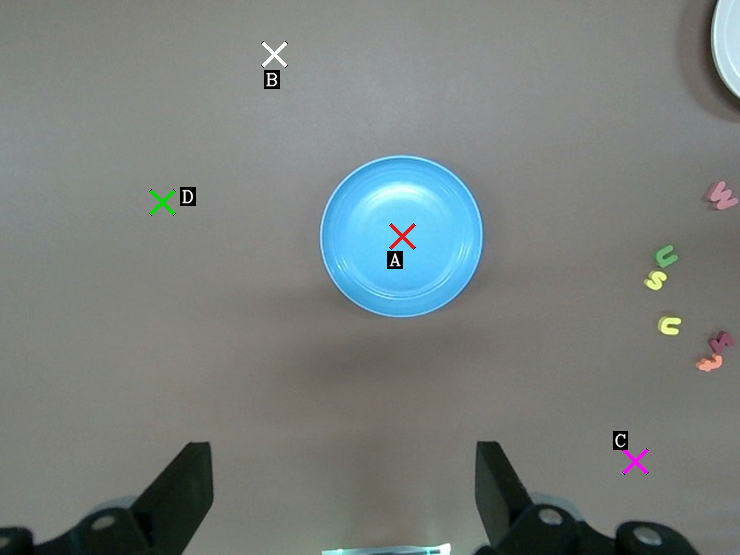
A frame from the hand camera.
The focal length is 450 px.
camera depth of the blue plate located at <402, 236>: 56.3 centimeters
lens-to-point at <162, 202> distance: 56.4 centimeters
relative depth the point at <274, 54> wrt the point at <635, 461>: -10.6 centimeters
